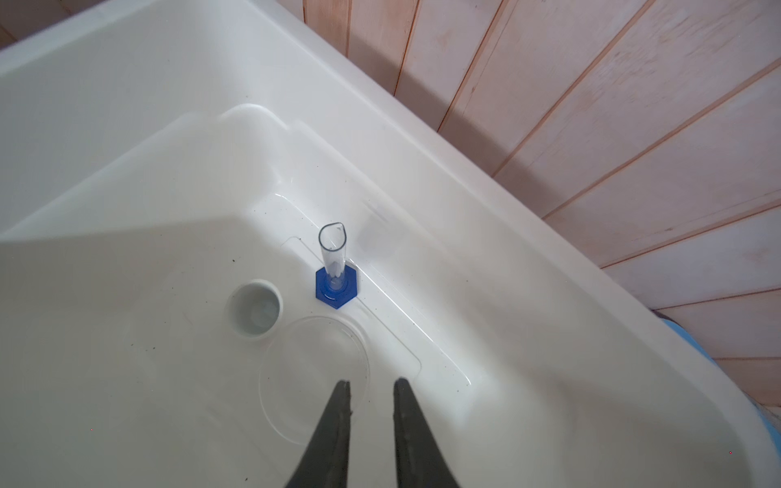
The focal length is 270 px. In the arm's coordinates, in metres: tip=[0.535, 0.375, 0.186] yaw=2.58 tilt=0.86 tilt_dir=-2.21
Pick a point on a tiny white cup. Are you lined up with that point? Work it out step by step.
Tiny white cup: pixel (253, 310)
Spot straight below the gripper: (351, 372)
Offset right in the picture: about -0.082 m
Offset up in the picture: about 0.045 m
Picture right, in the arm's axes = (cos(yaw), sin(yaw)) = (cos(2.58), sin(2.58)) = (-0.846, 0.533)
Picture up, in the arm's axes = (-sin(yaw), cos(yaw)) = (-0.533, -0.846)
Move = offset right * picture right + offset up * picture up = -0.082 * (-0.846, 0.533) + 0.045 * (-0.533, -0.846) = (0.045, -0.082) m
Target = tip + move = (0.535, 0.375) + (0.045, -0.082) = (0.580, 0.293) m
Length of the move = sqrt(0.045^2 + (-0.082)^2) = 0.094 m
Lined up (within 0.02 m)? 0.094 >= 0.02, so no
